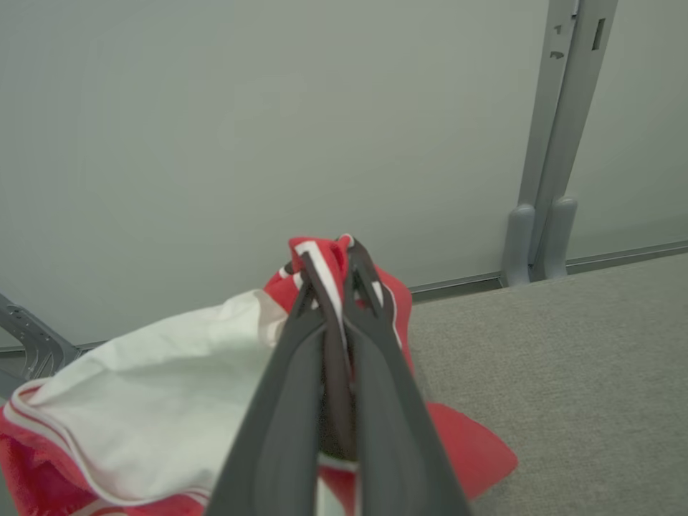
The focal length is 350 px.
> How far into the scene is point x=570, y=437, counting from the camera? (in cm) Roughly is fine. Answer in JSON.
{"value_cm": 23}
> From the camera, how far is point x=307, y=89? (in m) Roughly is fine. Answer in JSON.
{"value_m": 0.42}
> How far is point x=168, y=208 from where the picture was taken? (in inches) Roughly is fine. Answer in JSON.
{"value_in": 21}
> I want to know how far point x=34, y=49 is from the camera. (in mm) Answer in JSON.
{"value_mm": 368}
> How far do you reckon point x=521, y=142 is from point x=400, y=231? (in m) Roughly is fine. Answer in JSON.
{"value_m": 0.21}
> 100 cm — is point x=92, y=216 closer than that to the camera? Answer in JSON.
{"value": true}
